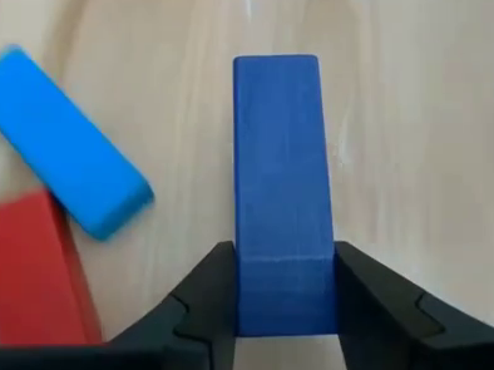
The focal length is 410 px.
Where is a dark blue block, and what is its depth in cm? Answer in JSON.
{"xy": [285, 236], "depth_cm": 9.8}
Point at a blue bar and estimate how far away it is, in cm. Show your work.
Pixel: (95, 182)
Opposite edges: (29, 165), (85, 116)
Size in the image = sqrt((85 - 29)**2 + (165 - 116)**2) = 74 px
Actual size ~ 2.4 cm
Depth = focal length * actual size / size in the image = 410 * 2.4 / 74 = 13.3 cm
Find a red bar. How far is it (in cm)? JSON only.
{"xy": [29, 262], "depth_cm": 12.0}
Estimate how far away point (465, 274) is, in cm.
13.3
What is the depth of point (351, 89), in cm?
15.7
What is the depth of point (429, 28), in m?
0.168
